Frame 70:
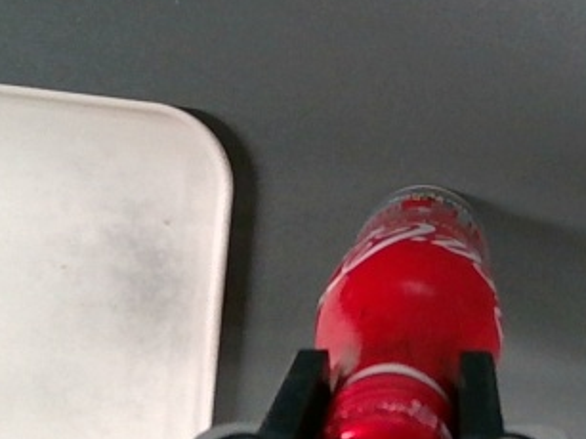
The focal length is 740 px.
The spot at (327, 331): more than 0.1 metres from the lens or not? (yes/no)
Yes.

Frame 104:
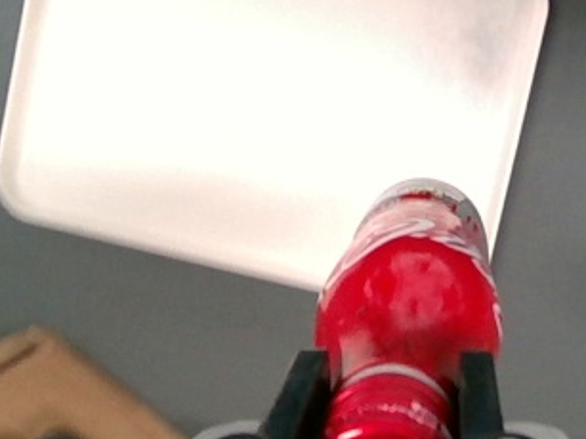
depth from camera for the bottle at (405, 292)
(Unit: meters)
0.179 metres.

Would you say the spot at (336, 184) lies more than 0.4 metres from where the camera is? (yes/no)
Yes.

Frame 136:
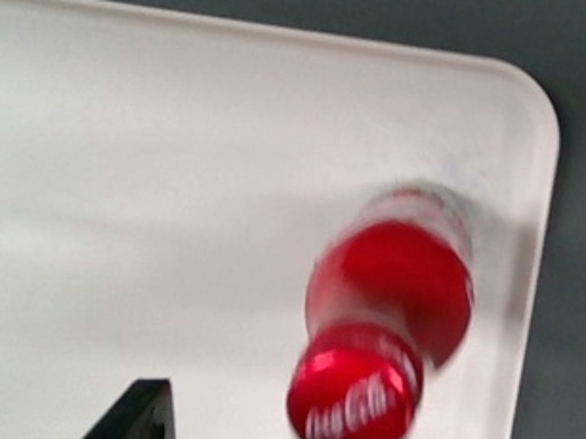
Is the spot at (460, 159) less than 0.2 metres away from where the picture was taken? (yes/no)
No.

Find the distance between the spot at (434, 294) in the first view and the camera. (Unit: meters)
0.177 metres.

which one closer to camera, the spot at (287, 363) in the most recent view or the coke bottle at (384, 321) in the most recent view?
The coke bottle at (384, 321) in the most recent view.

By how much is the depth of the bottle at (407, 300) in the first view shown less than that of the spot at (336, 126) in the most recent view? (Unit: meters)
0.157 metres.

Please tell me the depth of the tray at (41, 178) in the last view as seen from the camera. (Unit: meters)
0.363 metres.

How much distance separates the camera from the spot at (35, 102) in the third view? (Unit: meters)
0.358 metres.

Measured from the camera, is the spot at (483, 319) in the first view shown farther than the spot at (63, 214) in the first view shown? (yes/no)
No.

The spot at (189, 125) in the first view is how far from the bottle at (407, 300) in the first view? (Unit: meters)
0.165 metres.

